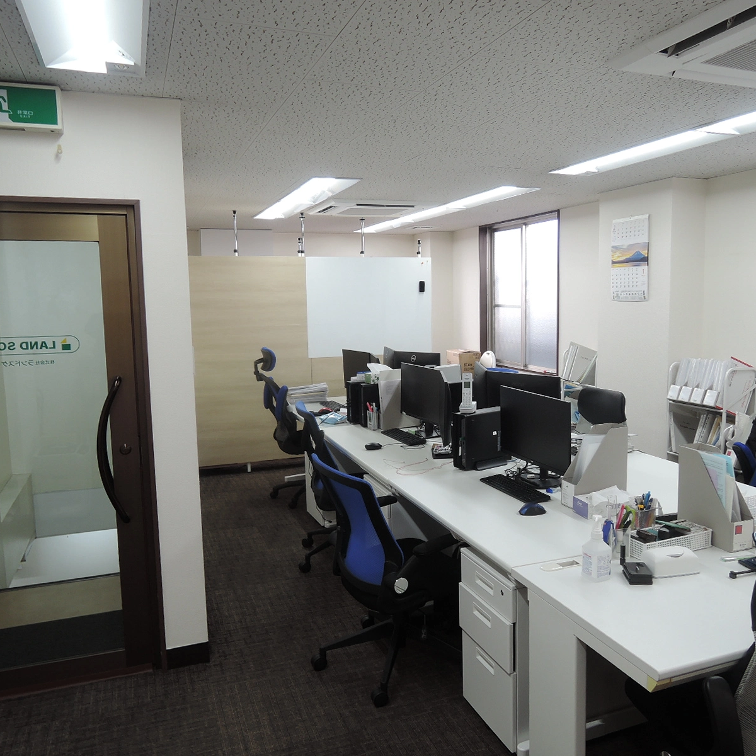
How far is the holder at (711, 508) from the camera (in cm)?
245.3
